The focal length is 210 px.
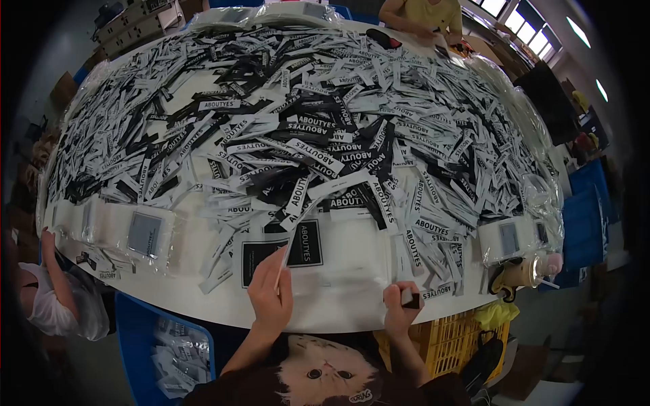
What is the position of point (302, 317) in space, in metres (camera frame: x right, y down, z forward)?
(-0.036, 0.215, 0.343)

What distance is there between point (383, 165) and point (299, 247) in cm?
25.2

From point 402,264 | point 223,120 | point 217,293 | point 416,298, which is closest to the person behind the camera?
point 416,298

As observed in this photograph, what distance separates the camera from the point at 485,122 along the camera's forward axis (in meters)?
0.557

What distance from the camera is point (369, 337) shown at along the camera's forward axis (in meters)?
0.440

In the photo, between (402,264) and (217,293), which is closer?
(217,293)

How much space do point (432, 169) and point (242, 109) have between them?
0.515 meters

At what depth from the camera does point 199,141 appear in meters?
0.432

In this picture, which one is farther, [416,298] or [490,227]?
[490,227]

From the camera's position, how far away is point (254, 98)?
0.492 metres

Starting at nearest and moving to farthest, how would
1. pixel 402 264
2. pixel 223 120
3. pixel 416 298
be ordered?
pixel 416 298 < pixel 402 264 < pixel 223 120

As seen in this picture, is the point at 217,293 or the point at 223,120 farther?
the point at 223,120

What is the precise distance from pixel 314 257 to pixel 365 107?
1.212 ft

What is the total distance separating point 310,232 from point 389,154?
248 mm

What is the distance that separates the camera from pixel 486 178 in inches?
17.74

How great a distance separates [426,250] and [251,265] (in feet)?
1.175

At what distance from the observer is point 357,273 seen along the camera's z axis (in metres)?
0.368

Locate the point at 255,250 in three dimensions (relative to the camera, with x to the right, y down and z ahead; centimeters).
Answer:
(-11.8, 8.6, 35.1)

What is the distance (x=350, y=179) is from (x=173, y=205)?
388mm

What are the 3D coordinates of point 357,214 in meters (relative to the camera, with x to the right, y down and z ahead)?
(0.067, 0.023, 0.378)

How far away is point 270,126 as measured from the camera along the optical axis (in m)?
0.438

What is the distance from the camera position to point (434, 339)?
0.422 m

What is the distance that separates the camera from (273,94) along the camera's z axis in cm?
48.6
